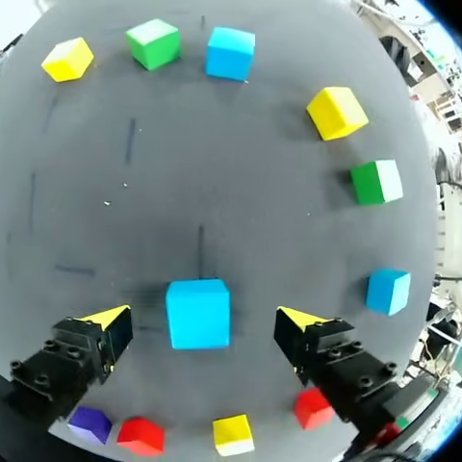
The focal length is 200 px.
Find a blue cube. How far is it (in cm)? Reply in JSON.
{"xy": [197, 313], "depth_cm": 9.1}
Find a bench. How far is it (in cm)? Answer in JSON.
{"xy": [174, 173], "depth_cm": 11.8}
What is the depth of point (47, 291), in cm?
11.6
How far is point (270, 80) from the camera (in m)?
0.118
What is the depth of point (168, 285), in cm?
12.0
